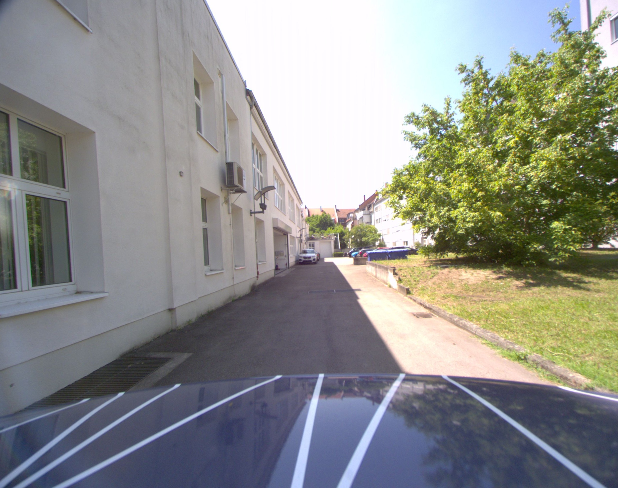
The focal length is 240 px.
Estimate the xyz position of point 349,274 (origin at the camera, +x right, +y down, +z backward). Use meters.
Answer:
(2.64, 1.99, -15.35)

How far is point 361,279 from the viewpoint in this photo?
12.8 meters

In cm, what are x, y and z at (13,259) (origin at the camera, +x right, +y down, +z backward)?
(-337, 19, -292)

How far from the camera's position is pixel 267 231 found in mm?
14068

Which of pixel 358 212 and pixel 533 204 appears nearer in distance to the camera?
pixel 533 204

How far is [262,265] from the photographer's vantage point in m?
12.3

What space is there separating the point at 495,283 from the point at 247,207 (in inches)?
360

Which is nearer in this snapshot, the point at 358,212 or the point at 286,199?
the point at 286,199

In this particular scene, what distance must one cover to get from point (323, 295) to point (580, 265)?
28.8 ft

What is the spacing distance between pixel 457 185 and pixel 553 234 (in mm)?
2992

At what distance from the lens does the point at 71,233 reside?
348 centimetres

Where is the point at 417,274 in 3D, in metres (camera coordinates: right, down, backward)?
(4.05, 1.14, -8.68)

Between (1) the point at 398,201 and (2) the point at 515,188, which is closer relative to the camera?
(2) the point at 515,188

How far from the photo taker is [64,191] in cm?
351

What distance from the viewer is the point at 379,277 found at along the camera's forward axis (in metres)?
11.0

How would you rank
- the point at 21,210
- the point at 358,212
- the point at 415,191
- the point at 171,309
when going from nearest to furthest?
the point at 21,210 → the point at 171,309 → the point at 415,191 → the point at 358,212

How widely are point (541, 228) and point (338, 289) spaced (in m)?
7.26

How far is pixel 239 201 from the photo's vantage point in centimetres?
933

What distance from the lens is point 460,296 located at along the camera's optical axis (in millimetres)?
6310

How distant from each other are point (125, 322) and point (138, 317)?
279mm

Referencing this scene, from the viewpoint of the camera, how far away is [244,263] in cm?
948

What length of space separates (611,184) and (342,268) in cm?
1543

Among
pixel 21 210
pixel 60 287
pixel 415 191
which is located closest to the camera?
pixel 21 210
